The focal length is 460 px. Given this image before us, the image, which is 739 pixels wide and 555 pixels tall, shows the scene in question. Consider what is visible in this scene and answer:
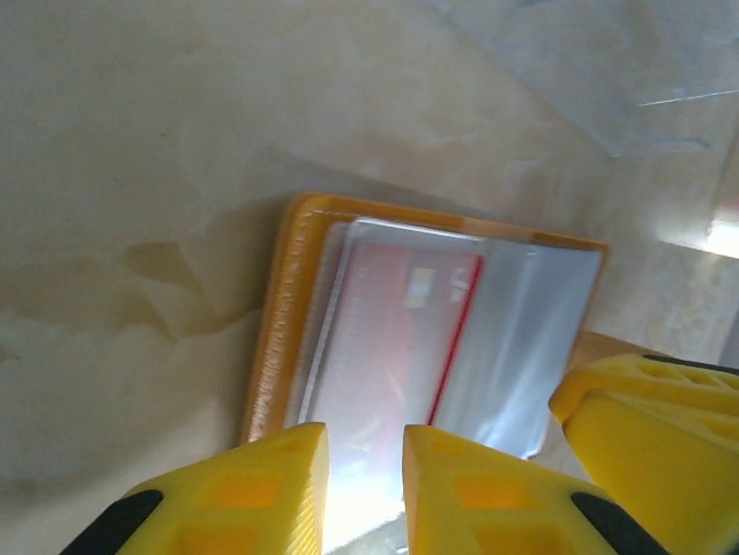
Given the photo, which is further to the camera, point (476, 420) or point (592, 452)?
point (476, 420)

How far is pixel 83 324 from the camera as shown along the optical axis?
77mm

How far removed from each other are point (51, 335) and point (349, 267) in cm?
5.6

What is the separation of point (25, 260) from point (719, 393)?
0.159 m

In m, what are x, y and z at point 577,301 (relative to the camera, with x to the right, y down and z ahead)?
(0.085, 0.008, 0.177)

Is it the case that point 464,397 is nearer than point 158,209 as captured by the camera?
No

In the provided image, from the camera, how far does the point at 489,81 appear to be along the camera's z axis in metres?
0.124

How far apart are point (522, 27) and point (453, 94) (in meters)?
0.032

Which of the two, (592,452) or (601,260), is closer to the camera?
(592,452)

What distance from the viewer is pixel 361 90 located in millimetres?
99

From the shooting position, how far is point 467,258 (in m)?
0.125

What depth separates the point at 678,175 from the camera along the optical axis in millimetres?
243

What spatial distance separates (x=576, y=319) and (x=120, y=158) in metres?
0.169

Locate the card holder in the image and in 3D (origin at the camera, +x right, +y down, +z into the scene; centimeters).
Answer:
[276,346], at (-1.8, 1.4, 9.7)

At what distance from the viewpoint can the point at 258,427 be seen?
0.328 ft

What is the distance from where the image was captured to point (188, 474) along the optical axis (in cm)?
6.9

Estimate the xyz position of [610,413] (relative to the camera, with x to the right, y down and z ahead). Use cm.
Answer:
(5.9, 3.2, 10.8)

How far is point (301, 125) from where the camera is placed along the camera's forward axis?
92mm
